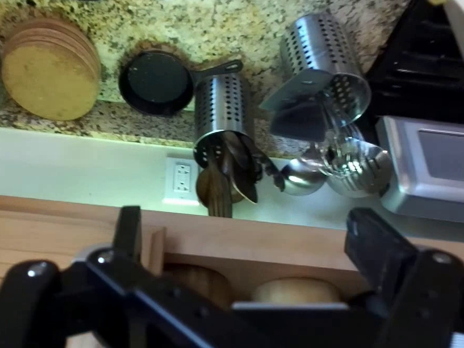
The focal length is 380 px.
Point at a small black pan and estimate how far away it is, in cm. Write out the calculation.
Location: (157, 82)
Edge pixels: (176, 113), (182, 62)
Apparent size = √((182 - 176)² + (113 - 62)²) = 51 px
Real size ≈ 11.5 cm
Depth = focal length · real size / apparent size = 380 · 11.5 / 51 = 85.7 cm
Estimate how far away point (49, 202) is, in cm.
34.7
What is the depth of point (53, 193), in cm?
74.1
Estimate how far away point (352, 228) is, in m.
0.157
